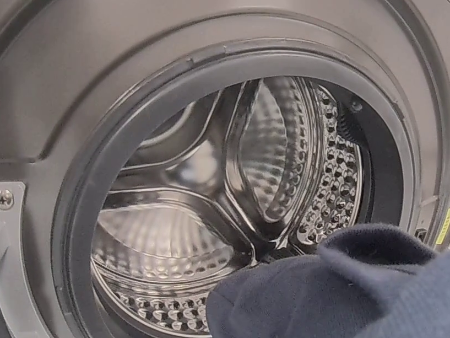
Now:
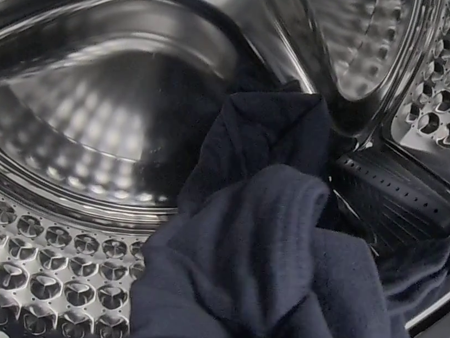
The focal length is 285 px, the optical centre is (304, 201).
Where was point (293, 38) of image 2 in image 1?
[238, 200]
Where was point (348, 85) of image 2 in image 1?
[268, 215]
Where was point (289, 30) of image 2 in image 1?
[236, 197]
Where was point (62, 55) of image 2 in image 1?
[128, 207]
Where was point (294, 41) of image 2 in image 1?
[238, 201]
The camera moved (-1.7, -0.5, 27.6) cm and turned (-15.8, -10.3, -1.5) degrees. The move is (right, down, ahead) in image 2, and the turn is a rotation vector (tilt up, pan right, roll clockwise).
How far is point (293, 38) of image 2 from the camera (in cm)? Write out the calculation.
Match in image 1: (238, 200)
Lens distortion: too large to triangulate
Depth by eye ≈ 22.4 cm
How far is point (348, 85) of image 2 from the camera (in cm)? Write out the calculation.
Match in image 1: (268, 215)
Lens distortion: too large to triangulate
Depth by eye ≈ 29.9 cm
